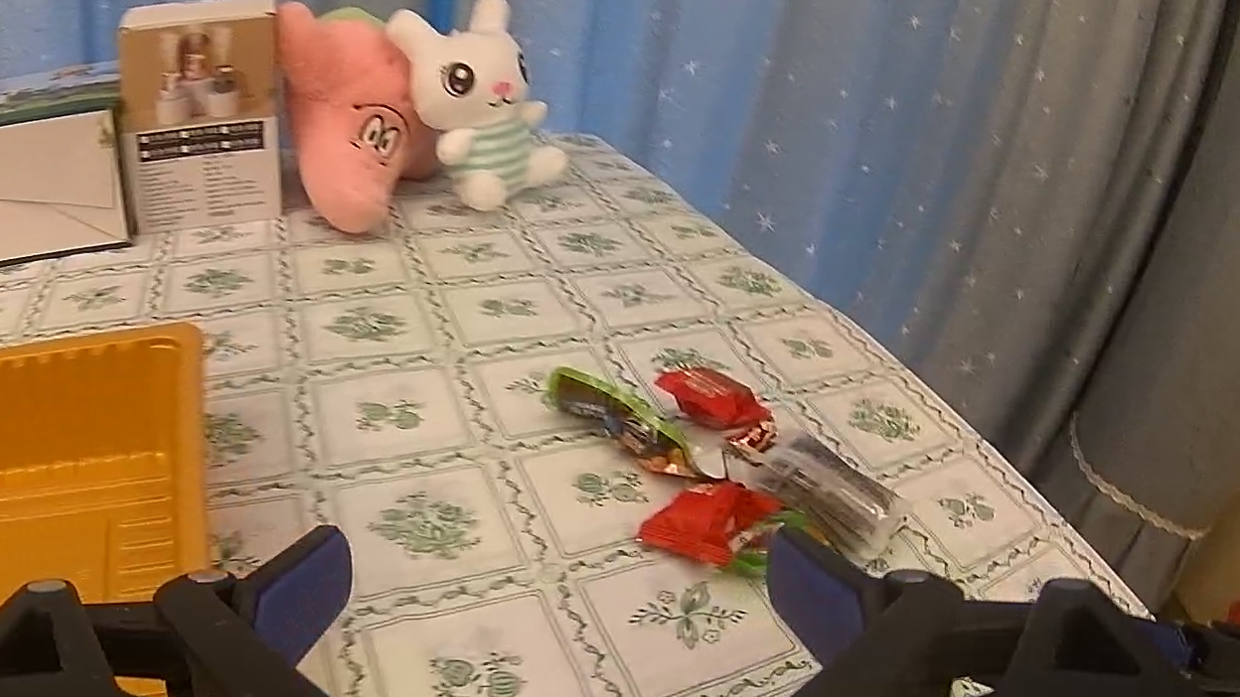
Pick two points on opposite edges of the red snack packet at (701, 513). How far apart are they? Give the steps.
True size ≈ 3.7 cm
Edge pixels: (679, 493), (734, 544)
Size in pixels = √((734 − 679)² + (544 − 493)²) = 75 px
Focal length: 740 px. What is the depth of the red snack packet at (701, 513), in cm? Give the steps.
Depth = focal length × true size / size in pixels = 740 × 3.7 / 75 = 36.5 cm
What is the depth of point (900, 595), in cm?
9.0
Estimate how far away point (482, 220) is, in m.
0.637
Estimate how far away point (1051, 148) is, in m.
0.949
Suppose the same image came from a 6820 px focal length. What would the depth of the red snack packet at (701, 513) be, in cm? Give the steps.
Depth = focal length × true size / size in pixels = 6820 × 3.7 / 75 = 336.5 cm
